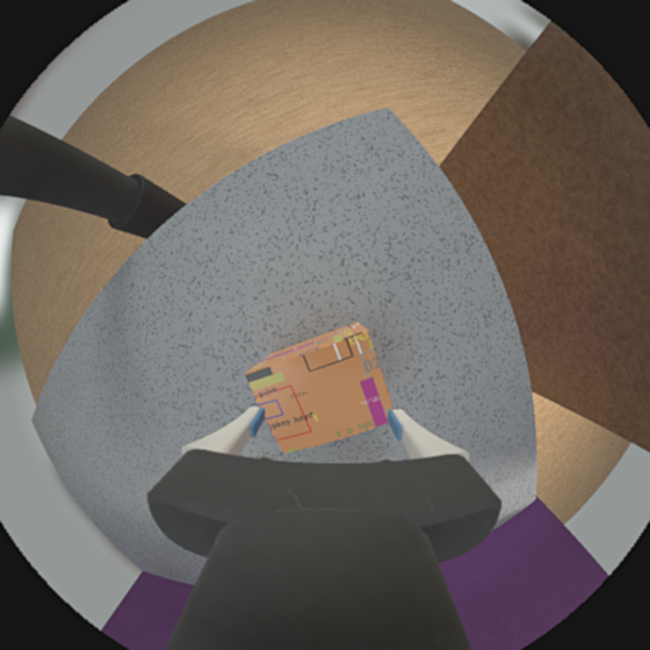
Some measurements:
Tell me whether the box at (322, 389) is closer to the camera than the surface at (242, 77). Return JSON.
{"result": true}
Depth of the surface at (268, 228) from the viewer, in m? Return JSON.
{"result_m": 0.236}
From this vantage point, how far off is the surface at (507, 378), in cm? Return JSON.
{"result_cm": 23.9}
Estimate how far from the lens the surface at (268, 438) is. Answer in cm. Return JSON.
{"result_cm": 25.7}
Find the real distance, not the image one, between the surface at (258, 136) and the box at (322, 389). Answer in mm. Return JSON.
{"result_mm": 1501}
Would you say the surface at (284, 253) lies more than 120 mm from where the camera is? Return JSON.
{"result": true}
